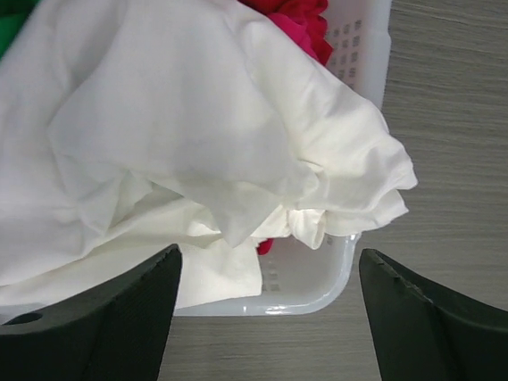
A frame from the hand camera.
In the image, is the white slotted basket at (x=304, y=279) up or down from the cloth at (x=138, y=145)? Return JSON.
Answer:
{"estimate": "down"}
In image coordinates, is the cloth at (x=138, y=145) located right or left of the white slotted basket at (x=304, y=279)? Return JSON.
Answer:
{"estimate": "left"}
Is the white slotted basket at (x=304, y=279) a place that the cloth at (x=138, y=145) reaches by moving closer to the camera or farther from the camera? Return JSON.
Answer:
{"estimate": "farther"}
